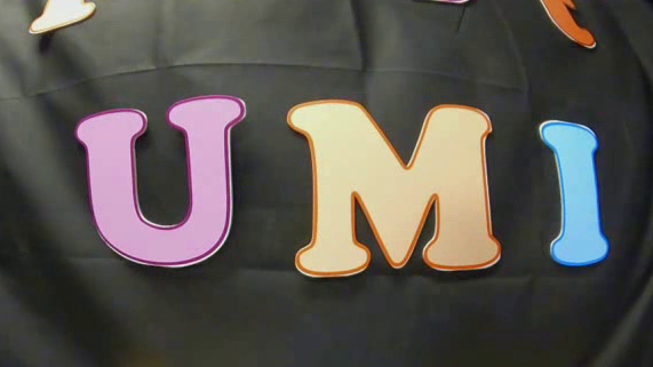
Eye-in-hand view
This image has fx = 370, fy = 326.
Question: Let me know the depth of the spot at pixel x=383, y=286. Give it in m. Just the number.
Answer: 0.54

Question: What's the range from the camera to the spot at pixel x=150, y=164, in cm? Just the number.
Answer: 54

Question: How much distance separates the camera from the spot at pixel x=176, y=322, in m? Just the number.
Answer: 0.54

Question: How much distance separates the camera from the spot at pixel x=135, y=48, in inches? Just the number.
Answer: 22

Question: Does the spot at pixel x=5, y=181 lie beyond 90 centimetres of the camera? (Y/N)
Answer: N

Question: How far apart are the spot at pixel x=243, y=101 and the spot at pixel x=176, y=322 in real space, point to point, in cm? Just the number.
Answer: 44

